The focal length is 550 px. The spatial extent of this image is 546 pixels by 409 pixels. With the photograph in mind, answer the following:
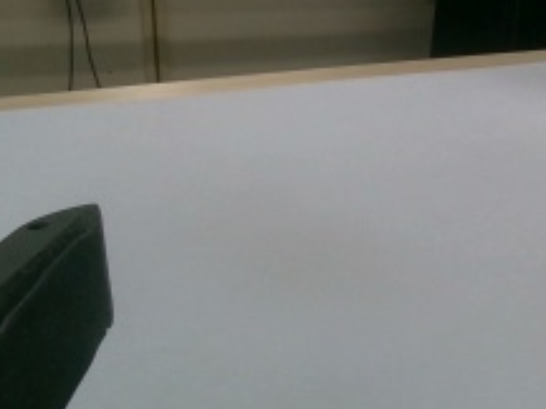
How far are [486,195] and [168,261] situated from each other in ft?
0.632

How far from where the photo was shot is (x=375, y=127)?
1.337ft

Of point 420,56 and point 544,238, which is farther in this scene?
point 420,56

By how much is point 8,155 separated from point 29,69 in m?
1.185

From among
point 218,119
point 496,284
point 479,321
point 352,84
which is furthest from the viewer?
point 352,84

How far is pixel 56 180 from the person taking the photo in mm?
325

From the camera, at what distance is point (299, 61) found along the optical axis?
5.748ft

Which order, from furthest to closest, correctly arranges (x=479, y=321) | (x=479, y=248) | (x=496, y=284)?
(x=479, y=248) → (x=496, y=284) → (x=479, y=321)

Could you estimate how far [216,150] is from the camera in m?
0.368

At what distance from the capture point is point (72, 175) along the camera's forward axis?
1.089 feet

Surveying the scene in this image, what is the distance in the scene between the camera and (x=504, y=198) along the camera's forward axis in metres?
0.326

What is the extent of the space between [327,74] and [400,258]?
34.6 cm

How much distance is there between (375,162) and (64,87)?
128.6cm

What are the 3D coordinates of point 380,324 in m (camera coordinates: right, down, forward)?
(0.046, 0.051, 0.231)

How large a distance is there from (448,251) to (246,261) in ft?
0.338

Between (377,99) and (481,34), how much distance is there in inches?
43.83

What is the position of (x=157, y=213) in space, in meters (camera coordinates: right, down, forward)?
(-0.061, 0.005, 0.300)

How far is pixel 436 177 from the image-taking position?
1.127ft

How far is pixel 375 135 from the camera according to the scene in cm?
39.6

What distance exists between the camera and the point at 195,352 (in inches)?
8.49

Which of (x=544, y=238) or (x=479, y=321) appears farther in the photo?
(x=544, y=238)

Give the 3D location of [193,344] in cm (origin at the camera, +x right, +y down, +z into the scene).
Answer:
(-3.1, 5.5, 21.9)

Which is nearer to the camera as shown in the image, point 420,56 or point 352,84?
point 352,84
